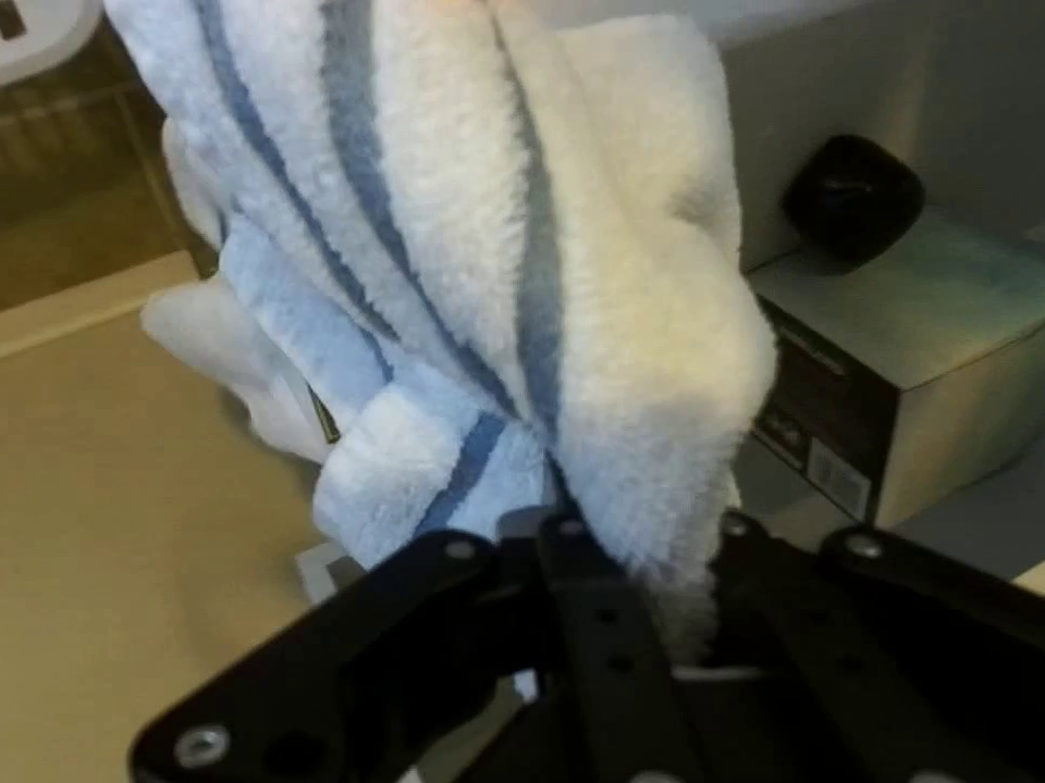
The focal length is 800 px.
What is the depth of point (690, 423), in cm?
11.6
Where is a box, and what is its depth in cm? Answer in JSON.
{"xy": [926, 338], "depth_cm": 36.5}
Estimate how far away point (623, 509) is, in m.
0.120
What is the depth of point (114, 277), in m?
1.104
